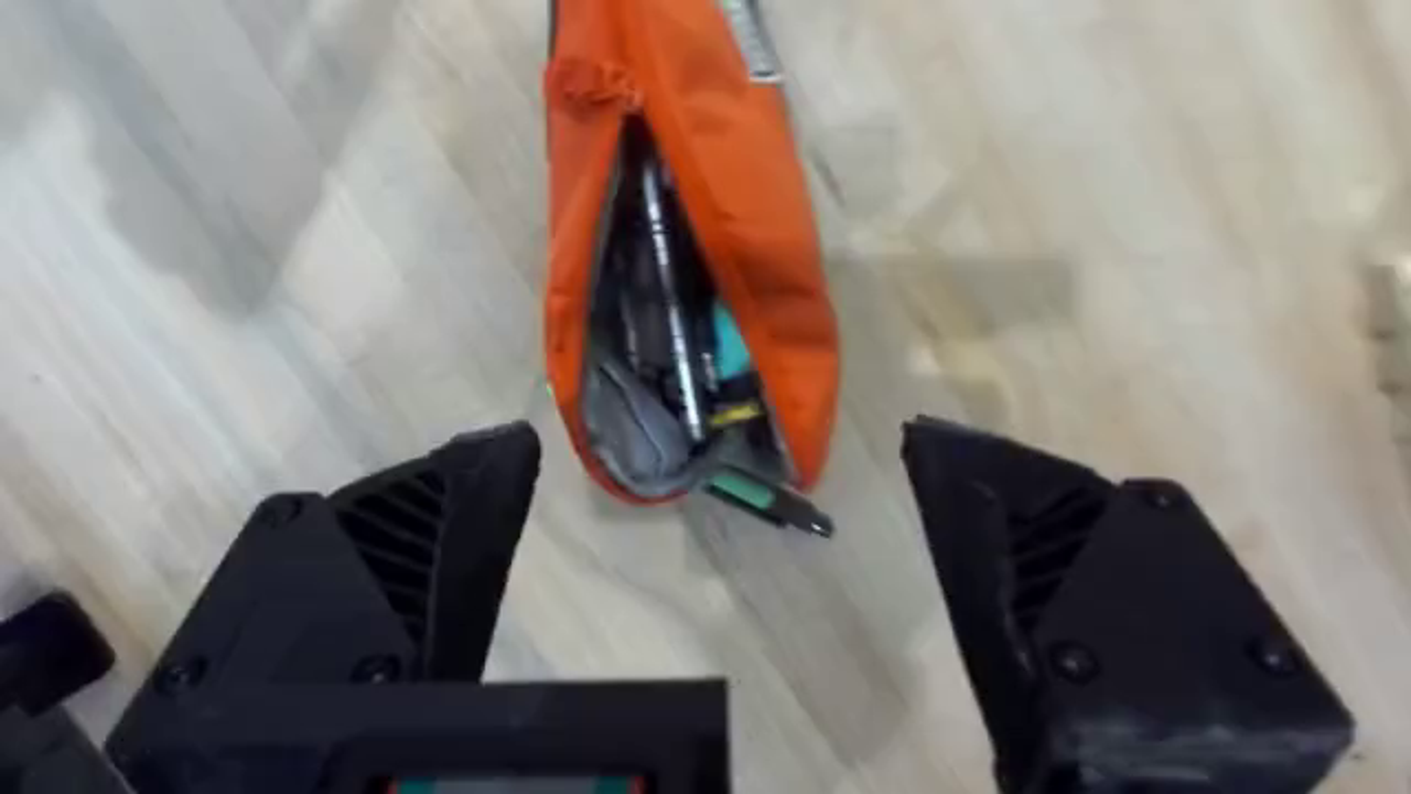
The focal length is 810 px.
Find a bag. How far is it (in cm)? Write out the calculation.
Position in the image: (669, 120)
Edges: (550, 251), (819, 251)
Span in the image = 819 - 550 = 269 px
Physical span ≈ 9.1 cm
Distance from the camera = focal length × physical span / span in the image = 810 × 9.1 / 269 = 27.4 cm
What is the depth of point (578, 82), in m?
0.262
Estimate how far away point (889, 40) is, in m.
0.336
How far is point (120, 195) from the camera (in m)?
0.357
